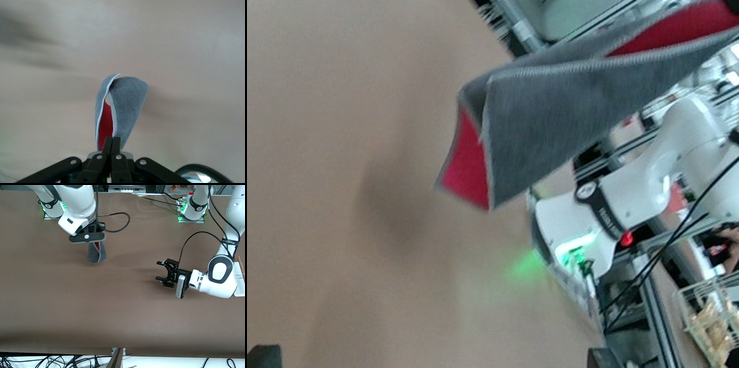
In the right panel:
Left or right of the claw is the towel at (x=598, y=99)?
right
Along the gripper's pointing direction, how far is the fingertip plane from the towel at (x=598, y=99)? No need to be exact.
0.31 m
